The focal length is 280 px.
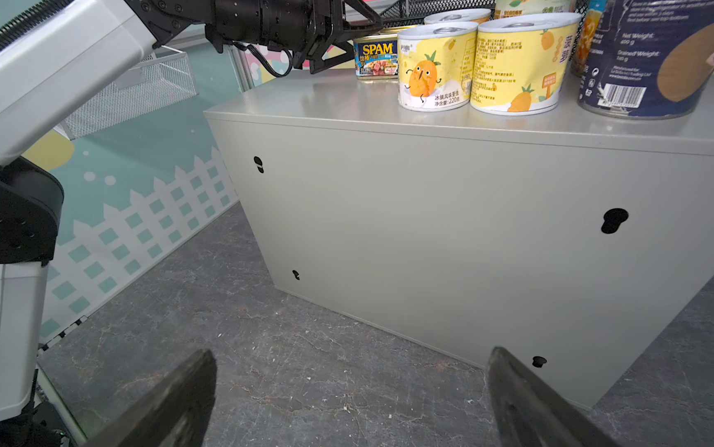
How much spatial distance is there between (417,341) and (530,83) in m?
0.37

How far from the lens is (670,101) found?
0.640 ft

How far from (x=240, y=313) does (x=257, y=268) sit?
11.1 centimetres

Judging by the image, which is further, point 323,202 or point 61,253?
point 61,253

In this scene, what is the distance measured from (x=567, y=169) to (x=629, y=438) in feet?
1.16

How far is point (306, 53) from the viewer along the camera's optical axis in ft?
1.17

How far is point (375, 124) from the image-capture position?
0.880 ft

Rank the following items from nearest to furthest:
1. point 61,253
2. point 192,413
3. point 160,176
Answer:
point 192,413, point 61,253, point 160,176

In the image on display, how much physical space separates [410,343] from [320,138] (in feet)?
1.13

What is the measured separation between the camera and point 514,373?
8.4 cm

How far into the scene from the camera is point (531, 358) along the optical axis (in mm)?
368

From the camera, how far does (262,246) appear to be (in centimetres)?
50.5

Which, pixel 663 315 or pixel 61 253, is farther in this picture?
pixel 61 253

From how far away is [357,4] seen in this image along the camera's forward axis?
1.115 ft

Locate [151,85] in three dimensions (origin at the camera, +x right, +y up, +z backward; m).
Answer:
(-0.429, 0.270, -0.555)

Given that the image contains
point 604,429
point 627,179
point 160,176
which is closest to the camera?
point 627,179

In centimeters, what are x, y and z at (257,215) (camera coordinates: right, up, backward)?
(-16.6, 1.4, -45.5)

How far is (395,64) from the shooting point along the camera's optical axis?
0.36m

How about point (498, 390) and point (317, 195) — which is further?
point (317, 195)

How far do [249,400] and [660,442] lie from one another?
53.2 cm

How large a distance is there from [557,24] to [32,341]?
574 millimetres

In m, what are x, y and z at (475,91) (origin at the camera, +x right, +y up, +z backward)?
(0.112, 0.117, -0.260)

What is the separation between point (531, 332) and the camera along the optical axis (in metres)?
0.34
